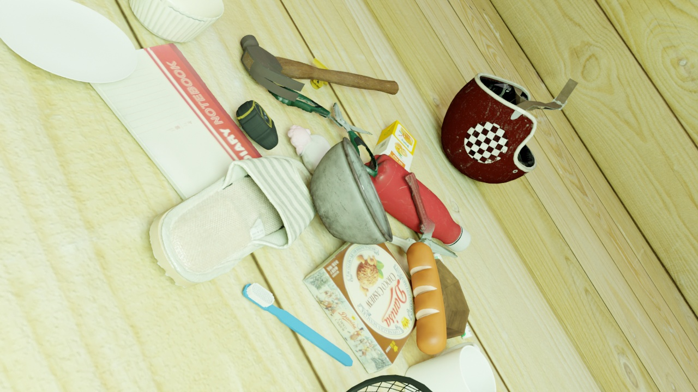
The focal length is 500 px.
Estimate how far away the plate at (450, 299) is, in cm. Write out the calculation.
Edge pixels: (438, 259), (450, 338)
True size across the view ≈ 12.4 cm
Apparent size = √((450 - 438)² + (338 - 259)²) = 80 px
Depth = focal length · true size / apparent size = 500 · 12.4 / 80 = 77.5 cm
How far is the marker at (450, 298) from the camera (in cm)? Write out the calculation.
Edge pixels: (439, 258), (450, 338)
True size across the view ≈ 13.3 cm
Apparent size = √((450 - 439)² + (338 - 258)²) = 81 px
Depth = focal length · true size / apparent size = 500 · 13.3 / 81 = 82.1 cm
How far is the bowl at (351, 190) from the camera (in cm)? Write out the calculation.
Edge pixels: (344, 137), (387, 241)
True size across the view ≈ 14.5 cm
Apparent size = √((387 - 344)² + (241 - 137)²) = 113 px
Depth = focal length · true size / apparent size = 500 · 14.5 / 113 = 64.2 cm
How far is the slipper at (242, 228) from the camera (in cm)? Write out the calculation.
Edge pixels: (151, 247), (310, 179)
True size across the view ≈ 19.6 cm
Apparent size = √((310 - 151)² + (247 - 179)²) = 173 px
Depth = focal length · true size / apparent size = 500 · 19.6 / 173 = 56.6 cm
